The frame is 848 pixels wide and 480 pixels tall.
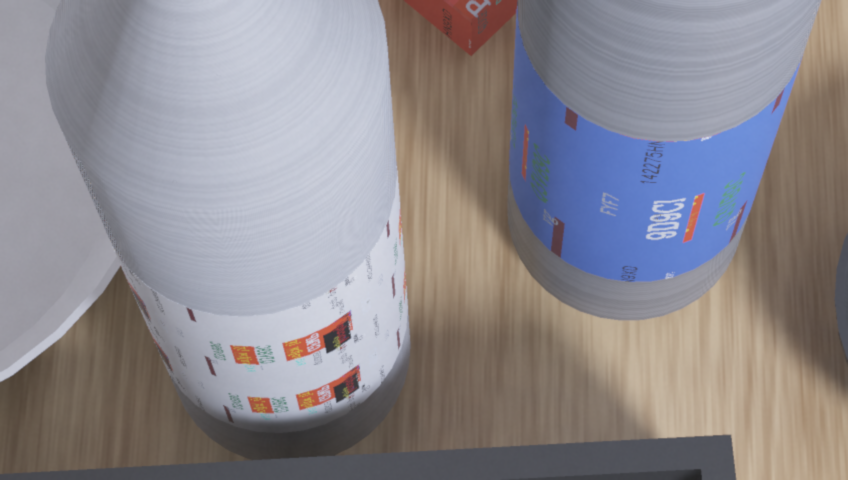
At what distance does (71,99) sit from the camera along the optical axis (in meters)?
0.491

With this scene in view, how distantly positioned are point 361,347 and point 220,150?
0.160 metres

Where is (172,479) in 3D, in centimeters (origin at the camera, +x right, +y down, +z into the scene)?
(-8.0, 7.6, 62.7)

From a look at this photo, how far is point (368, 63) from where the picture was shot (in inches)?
19.55

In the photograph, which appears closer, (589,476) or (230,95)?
(230,95)

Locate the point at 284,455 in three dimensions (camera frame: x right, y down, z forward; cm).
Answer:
(-4.9, 7.6, 69.4)

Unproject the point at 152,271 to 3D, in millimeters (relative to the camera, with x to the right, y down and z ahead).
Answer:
(-75, 9, 547)

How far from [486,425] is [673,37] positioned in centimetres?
22.8

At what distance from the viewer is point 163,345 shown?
62.7cm

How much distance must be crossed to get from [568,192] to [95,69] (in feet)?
0.672

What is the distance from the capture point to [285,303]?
55.8cm

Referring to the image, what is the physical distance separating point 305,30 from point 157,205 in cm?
6.0

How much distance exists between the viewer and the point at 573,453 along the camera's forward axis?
0.627 m

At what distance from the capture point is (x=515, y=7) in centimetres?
76.6

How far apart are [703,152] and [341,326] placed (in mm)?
121

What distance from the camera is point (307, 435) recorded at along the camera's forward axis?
0.675 m

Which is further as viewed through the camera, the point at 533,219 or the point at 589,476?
the point at 533,219

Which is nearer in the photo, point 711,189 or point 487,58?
point 711,189

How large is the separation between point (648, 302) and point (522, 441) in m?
0.067

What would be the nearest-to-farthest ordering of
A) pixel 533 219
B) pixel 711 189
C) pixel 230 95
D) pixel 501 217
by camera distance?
1. pixel 230 95
2. pixel 711 189
3. pixel 533 219
4. pixel 501 217

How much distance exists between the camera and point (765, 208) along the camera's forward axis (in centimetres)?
73.9

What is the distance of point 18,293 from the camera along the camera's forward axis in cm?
72.8

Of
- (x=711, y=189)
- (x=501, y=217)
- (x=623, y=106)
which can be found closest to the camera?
(x=623, y=106)
